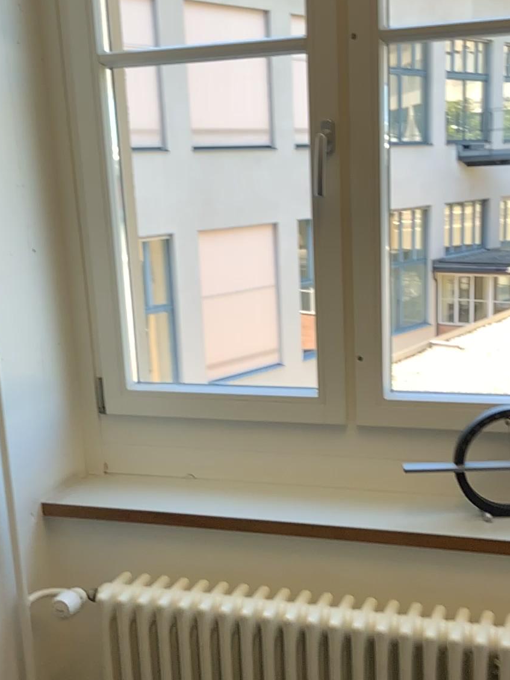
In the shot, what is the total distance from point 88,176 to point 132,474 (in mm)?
696

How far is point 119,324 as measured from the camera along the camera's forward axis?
7.50ft

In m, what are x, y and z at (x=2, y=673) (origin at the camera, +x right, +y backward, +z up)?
(-0.55, -2.07, -0.73)

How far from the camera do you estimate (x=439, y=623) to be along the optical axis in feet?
5.74

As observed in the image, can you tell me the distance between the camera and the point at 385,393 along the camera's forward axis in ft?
6.75

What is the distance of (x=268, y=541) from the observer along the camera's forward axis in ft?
6.64

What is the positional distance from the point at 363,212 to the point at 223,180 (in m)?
3.04

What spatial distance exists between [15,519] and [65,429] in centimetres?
26

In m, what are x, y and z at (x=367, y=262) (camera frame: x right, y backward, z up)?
(0.23, -2.01, 0.16)

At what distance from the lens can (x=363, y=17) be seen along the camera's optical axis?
1925 millimetres

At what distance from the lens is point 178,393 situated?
2273 mm

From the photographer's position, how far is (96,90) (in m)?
2.16

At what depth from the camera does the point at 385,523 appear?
75.3 inches

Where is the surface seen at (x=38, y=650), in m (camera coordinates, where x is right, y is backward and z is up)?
(-0.50, -2.20, -0.72)

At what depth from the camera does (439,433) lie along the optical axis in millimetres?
2071
